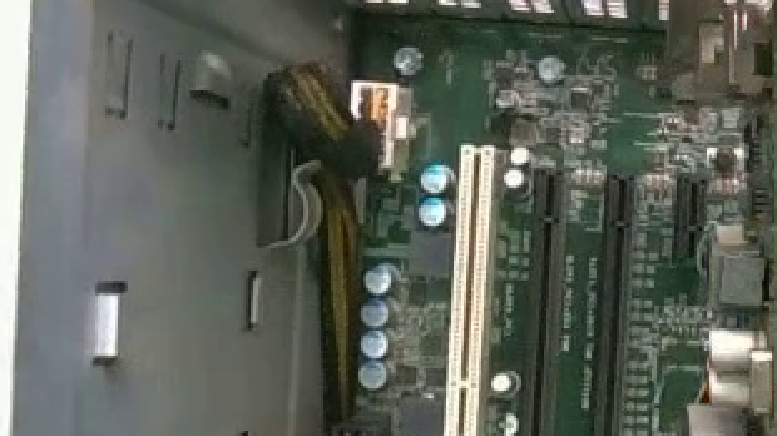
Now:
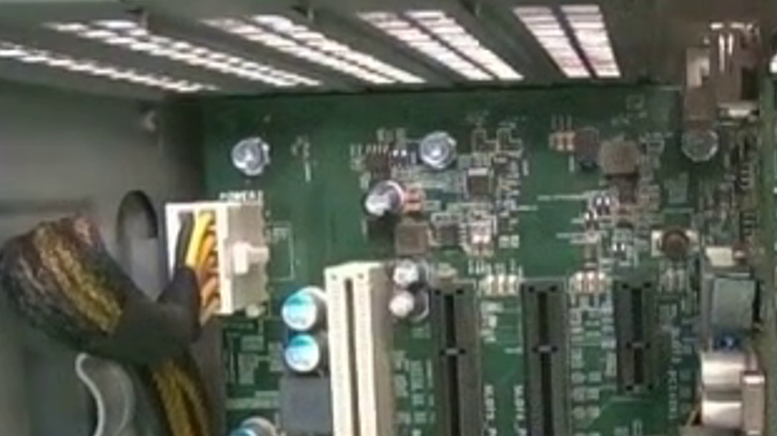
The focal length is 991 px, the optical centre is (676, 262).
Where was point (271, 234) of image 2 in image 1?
[416, 121]
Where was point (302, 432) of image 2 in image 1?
[422, 276]
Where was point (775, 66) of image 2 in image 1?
out of view
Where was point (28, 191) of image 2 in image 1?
[277, 46]
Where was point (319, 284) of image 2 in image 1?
[451, 161]
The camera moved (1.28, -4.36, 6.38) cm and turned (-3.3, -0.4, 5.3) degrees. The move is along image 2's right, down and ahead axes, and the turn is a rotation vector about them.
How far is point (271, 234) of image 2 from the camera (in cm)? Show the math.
Same point in image 1: (416, 121)
Lens distortion: small
With the camera's turn undone = (416, 121) rotated by (3.3, 0.4, -5.3) degrees = (406, 87)
Parallax in y = 87 - 234 = -147 px
Pixels from centre = 87 - 262 = -175 px
Depth = (focal length * move down - pixels from centre * move ahead) / parallax = (991 * (-4.36) - (-175) * 6.38) / (-147) = (-4320.76 - (-1116.5)) / (-147) = -3204.26 / (-147) = 21.8 cm
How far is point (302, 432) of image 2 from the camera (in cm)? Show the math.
Same point in image 1: (422, 276)
Lens distortion: small
With the camera's turn undone = (422, 276) rotated by (3.3, 0.4, -5.3) degrees = (429, 242)
Parallax in y = 242 - 432 = -190 px
Pixels from centre = 242 - 262 = -20 px
Depth = (focal length * move down - pixels from centre * move ahead) / parallax = (991 * (-4.36) - (-20) * 6.38) / (-190) = (-4320.76 - (-127.6)) / (-190) = -4193.16 / (-190) = 22.1 cm
